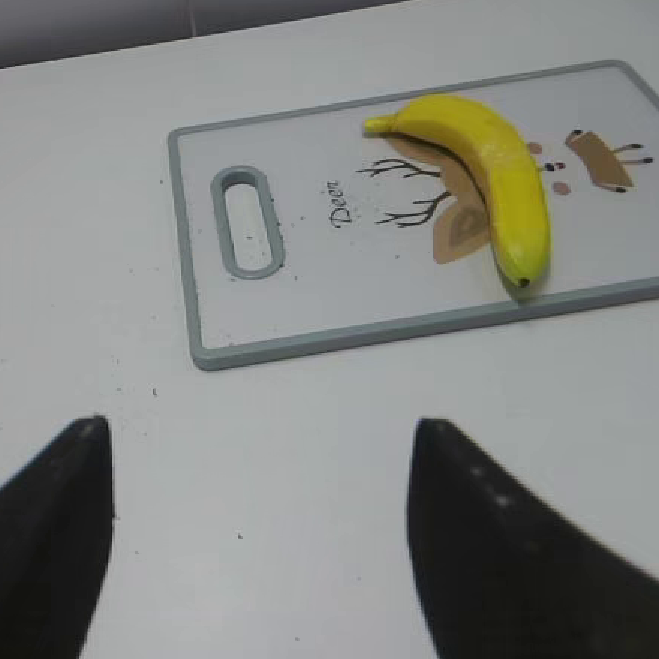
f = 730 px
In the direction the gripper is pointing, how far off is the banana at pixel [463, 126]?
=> 40.3 centimetres
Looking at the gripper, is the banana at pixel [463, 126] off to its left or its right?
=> right
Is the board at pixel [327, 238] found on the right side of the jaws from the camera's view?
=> yes
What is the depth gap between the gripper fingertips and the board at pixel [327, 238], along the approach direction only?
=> 36.1 centimetres
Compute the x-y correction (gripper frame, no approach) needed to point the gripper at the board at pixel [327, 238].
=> right: 4.8 centimetres and down: 7.3 centimetres
